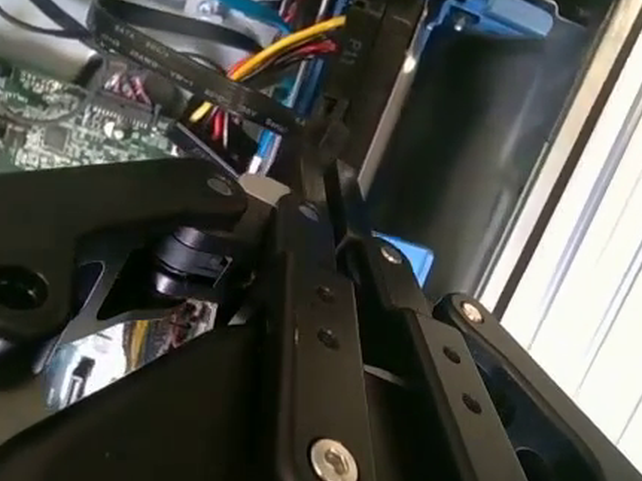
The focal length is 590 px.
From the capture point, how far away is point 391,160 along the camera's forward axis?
0.30m

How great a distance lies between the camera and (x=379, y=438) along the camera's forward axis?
0.08 metres

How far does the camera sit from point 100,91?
0.28 metres

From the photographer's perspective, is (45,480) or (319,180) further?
(319,180)

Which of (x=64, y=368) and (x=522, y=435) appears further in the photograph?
(x=64, y=368)

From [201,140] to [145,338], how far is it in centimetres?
12.7

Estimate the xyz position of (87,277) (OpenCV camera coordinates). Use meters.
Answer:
(-0.036, 0.006, 0.089)

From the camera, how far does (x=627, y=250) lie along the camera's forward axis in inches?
13.70

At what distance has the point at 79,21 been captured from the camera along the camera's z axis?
27.8 centimetres

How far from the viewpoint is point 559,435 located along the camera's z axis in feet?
0.31

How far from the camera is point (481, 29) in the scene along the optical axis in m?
0.18

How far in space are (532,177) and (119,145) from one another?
210 millimetres

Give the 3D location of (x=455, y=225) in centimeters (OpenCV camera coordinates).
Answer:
(4.7, -0.6, 21.1)

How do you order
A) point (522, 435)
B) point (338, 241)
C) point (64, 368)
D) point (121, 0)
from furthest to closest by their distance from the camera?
point (64, 368)
point (121, 0)
point (338, 241)
point (522, 435)

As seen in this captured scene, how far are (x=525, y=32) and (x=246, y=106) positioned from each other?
74 millimetres

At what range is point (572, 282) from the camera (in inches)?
13.91

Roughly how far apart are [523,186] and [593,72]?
0.113 ft

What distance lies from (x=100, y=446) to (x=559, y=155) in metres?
0.13

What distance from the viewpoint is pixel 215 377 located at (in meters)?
0.08

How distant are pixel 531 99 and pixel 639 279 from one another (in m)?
0.22

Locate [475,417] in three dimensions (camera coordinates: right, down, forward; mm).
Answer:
(21, 23, 81)

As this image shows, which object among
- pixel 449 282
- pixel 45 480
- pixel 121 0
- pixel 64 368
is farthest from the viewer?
pixel 64 368

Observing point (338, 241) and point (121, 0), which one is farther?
point (121, 0)
